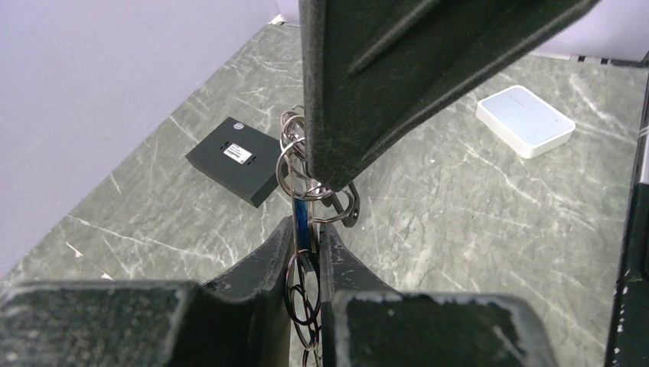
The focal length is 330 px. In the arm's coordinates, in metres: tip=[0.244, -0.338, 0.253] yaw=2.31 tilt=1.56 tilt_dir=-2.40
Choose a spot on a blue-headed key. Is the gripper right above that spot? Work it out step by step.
Blue-headed key: at (304, 212)
Going straight down, the gripper lands at: (371, 346)
Gap right in the picture: about 0.002 m
Gap up in the picture: about -0.008 m (measured in the arm's xy plane; from this camera angle, the point appears above the landing spot)
Picture right, in the arm's axes = (cos(yaw), sin(yaw)) = (cos(2.31), sin(2.31)) = (-0.674, 0.739)
Picture up, in the arm's axes = (-sin(yaw), cos(yaw)) = (-0.739, -0.674)
Move = gap right * picture right + gap up * picture up = 0.002 * (-0.674, 0.739) + (-0.008) * (-0.739, -0.674) = (0.005, 0.007) m
New position = tip + move = (0.244, -0.338) + (0.005, 0.007) = (0.249, -0.331) m
Length of the move = sqrt(0.005^2 + 0.007^2) = 0.009 m
Lined up (within 0.02 m)? 0.009 < 0.02, so yes
